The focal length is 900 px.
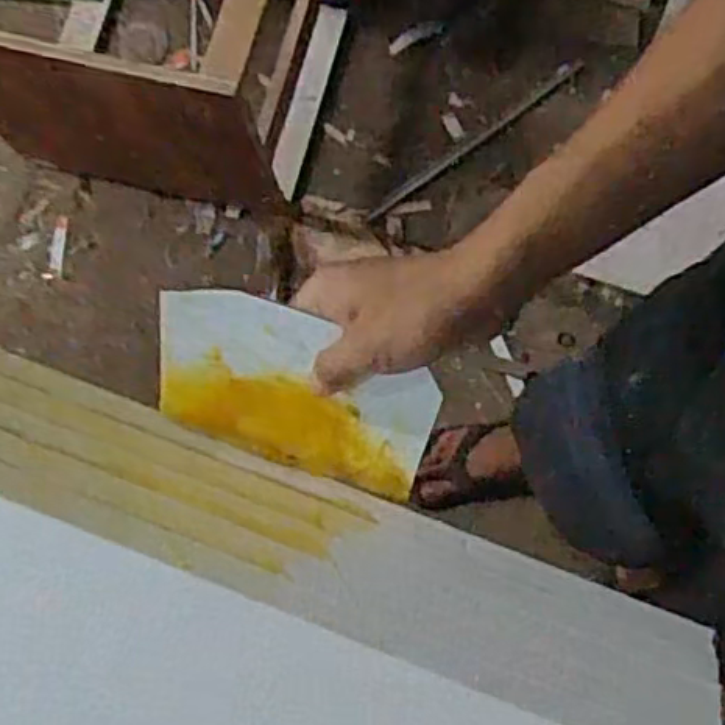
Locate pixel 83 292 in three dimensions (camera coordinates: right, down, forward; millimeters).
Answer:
(-447, -109, 1480)

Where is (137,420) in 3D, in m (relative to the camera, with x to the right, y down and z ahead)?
(-0.134, 0.035, 0.540)

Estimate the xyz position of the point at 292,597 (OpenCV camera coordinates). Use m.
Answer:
(-0.034, 0.115, 0.429)

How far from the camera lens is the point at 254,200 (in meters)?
1.451

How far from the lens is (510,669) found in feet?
1.373

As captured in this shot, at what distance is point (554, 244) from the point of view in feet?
1.332

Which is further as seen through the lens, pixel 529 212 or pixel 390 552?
pixel 390 552

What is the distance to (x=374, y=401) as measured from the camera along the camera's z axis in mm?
478

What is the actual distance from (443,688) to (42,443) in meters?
0.253

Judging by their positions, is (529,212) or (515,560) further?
(515,560)

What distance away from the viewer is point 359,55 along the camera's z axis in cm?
151.7

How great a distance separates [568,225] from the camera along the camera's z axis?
402mm

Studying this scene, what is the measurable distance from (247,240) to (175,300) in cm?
102.1

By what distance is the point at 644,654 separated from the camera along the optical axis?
44.8cm

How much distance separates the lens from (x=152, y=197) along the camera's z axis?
4.787 ft

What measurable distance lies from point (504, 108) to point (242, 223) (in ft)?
1.540

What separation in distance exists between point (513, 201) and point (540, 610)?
213 millimetres

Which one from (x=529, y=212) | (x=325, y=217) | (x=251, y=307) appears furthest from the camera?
(x=325, y=217)

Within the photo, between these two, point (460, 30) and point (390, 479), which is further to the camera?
point (460, 30)

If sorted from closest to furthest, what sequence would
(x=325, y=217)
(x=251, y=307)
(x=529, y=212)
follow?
1. (x=529, y=212)
2. (x=251, y=307)
3. (x=325, y=217)

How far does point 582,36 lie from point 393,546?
4.225 feet

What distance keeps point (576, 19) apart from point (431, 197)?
41.4 cm

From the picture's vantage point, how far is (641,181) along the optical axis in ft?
1.332
